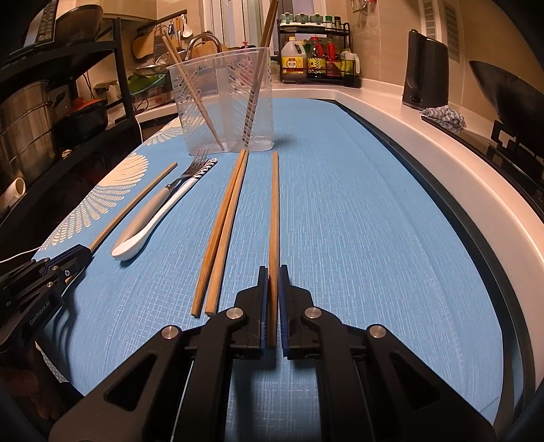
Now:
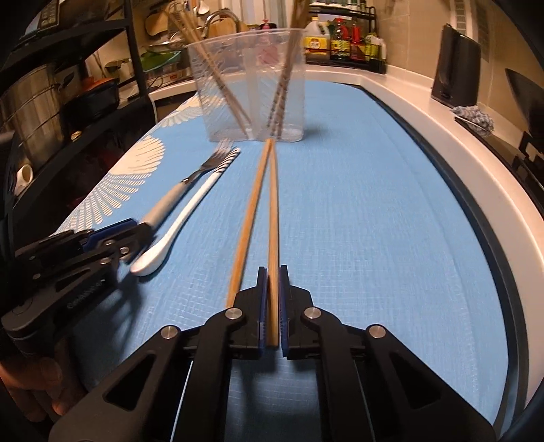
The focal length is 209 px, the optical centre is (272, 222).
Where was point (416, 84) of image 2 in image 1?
[389, 94]
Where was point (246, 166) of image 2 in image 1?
[219, 172]
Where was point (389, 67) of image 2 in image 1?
[363, 80]
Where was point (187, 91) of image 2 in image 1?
[171, 114]
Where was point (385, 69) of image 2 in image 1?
[359, 82]
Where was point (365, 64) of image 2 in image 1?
[340, 79]
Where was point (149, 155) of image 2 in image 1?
[134, 169]
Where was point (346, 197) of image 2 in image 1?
[308, 190]
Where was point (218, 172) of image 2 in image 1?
[195, 178]
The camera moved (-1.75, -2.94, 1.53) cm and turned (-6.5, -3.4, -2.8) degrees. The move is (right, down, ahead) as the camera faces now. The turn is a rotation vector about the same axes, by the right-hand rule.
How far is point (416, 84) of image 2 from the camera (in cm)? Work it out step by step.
Match in image 1: (389, 94)
Lens distortion: too large to triangulate
Depth: about 55.2 cm
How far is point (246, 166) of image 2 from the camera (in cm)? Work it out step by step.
Match in image 1: (219, 172)
Lens distortion: small
Corrected for the turn = (219, 172) rotated by (6.5, 3.4, 2.8) degrees = (234, 145)
Parallax in y = 145 - 166 = -21 px
Pixels from centre = 145 - 222 = -77 px
Depth = (focal length * move down - pixels from centre * move ahead) / parallax = (209 * (-2.94) - (-77) * 1.53) / (-21) = (-614.46 - (-117.81)) / (-21) = -496.65 / (-21) = 23.6 cm
